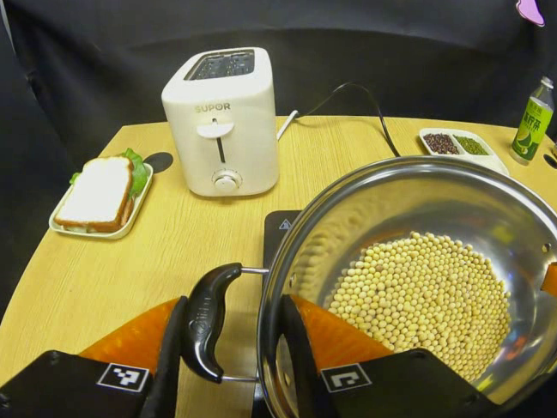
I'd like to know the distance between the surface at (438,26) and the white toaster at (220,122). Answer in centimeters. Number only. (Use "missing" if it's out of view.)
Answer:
57.0
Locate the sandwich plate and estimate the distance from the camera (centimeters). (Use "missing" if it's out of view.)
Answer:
(100,195), 29.1 cm
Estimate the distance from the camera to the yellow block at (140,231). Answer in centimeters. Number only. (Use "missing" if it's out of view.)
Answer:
missing
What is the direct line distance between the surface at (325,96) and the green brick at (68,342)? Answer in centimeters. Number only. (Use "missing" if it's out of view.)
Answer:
missing
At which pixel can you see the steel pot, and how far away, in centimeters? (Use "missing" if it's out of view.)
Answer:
(383,216), 22.1 cm
